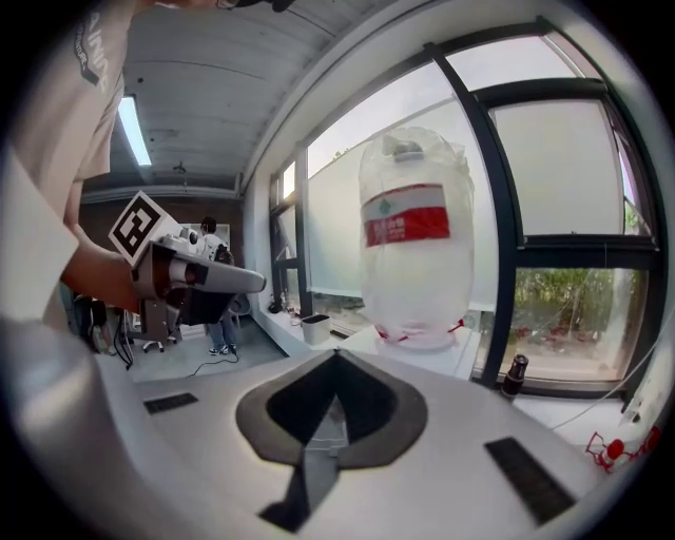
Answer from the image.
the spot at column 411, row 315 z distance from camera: 28.3 centimetres
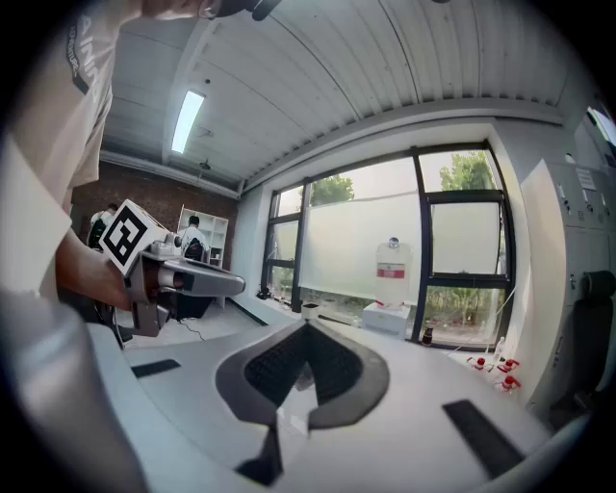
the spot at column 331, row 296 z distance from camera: 195.0 centimetres
